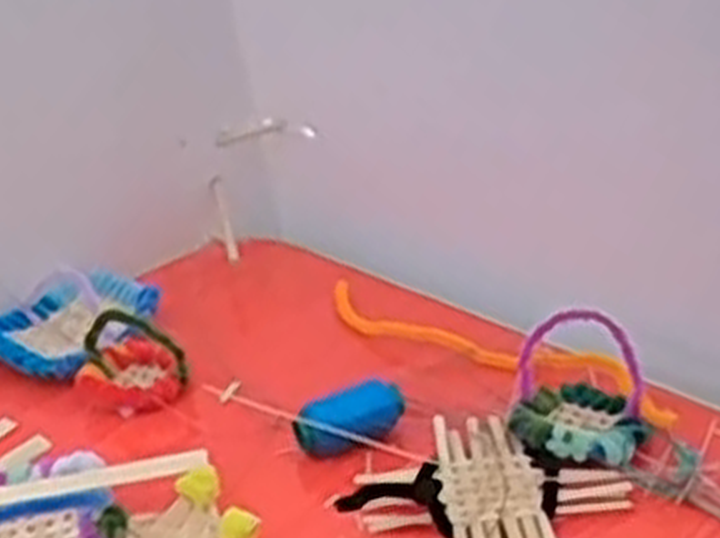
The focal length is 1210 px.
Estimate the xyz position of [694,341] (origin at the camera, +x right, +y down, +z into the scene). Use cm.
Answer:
(17.6, 3.8, 63.2)

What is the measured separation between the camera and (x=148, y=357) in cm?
68.9

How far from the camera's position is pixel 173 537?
55.4 centimetres

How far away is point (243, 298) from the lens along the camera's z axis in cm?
80.3

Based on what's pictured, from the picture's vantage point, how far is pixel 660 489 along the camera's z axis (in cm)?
55.8

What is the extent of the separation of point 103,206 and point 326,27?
0.620 feet

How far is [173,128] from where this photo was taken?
2.632 ft

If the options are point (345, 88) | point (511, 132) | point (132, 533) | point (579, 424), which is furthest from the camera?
point (345, 88)

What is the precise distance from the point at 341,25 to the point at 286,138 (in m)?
0.15

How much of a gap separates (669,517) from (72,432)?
317mm

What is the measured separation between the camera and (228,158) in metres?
0.84

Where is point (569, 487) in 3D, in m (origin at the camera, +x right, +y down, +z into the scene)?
(0.097, 0.101, 0.558)

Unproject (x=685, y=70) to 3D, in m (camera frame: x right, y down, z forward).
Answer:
(0.143, -0.087, 0.527)

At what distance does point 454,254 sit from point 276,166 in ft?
0.46

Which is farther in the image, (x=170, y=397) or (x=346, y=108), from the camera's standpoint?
(x=346, y=108)

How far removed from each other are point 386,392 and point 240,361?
173 mm

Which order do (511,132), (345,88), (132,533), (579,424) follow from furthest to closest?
(345,88) → (511,132) → (579,424) → (132,533)

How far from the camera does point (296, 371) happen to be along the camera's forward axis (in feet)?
2.39

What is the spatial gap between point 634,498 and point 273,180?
1.303ft

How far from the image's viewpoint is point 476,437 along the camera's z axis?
0.60 meters

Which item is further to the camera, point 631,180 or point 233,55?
point 233,55

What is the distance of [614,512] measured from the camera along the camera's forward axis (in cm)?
54.9

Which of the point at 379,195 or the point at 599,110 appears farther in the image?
the point at 379,195
